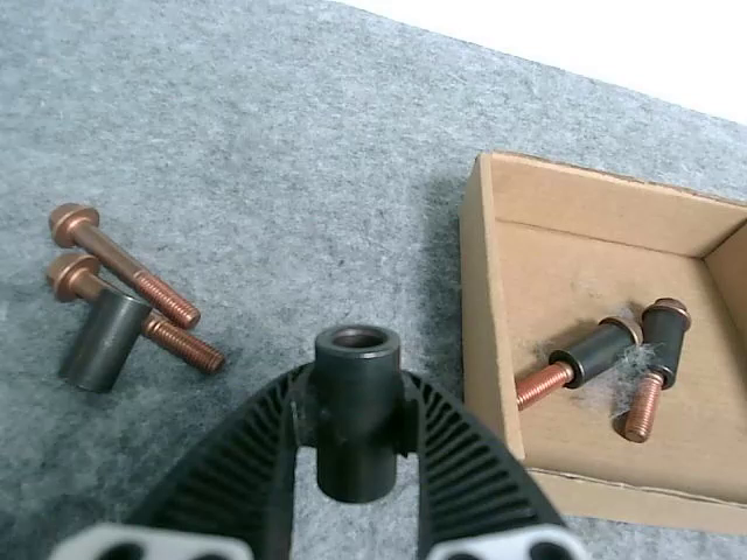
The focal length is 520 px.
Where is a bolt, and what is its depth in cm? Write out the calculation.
Pixel: (74, 222)
Opposite edges: (53, 211), (193, 304)
Apparent span = sqrt((193 - 53)^2 + (304 - 211)^2) = 168 px
Actual span ≈ 6.6 cm
Depth = focal length * actual span / apparent span = 520 * 6.6 / 168 = 20.4 cm
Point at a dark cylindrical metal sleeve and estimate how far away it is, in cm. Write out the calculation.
Pixel: (91, 366)
Opposite edges: (81, 387), (127, 295)
Apparent span = sqrt((127 - 81)^2 + (387 - 295)^2) = 103 px
Actual span ≈ 3.3 cm
Depth = focal length * actual span / apparent span = 520 * 3.3 / 103 = 16.7 cm
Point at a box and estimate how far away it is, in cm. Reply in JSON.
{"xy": [566, 245], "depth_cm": 27.9}
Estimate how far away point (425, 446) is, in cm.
9.8
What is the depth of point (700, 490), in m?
0.21
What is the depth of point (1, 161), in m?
0.24
